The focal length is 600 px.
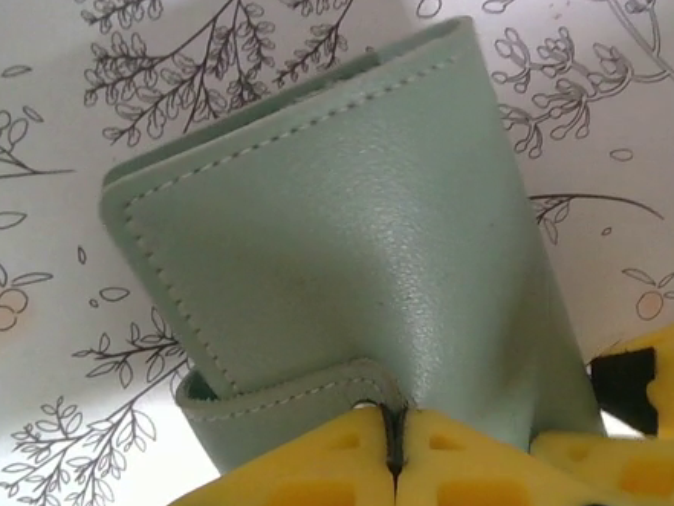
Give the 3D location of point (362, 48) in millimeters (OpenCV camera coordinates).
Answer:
(6, -44, 124)

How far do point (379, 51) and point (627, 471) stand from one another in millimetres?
92

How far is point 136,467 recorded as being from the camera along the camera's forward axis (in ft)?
0.423

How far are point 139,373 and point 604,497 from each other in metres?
0.093

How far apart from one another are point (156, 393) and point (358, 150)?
0.071 meters

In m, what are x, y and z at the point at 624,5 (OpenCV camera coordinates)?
(0.070, -0.060, 0.137)

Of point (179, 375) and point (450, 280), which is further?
point (179, 375)

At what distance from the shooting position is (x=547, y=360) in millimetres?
117

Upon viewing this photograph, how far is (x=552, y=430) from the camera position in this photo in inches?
4.63

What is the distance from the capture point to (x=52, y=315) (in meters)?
0.120

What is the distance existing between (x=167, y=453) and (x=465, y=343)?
69mm

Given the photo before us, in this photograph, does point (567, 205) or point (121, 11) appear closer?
point (121, 11)

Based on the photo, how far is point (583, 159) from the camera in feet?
0.463

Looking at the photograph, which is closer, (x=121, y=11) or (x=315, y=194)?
(x=315, y=194)

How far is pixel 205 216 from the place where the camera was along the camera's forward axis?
0.302ft

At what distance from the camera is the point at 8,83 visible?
11.1 centimetres

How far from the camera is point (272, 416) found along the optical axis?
0.331 ft

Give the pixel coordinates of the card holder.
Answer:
[347,239]
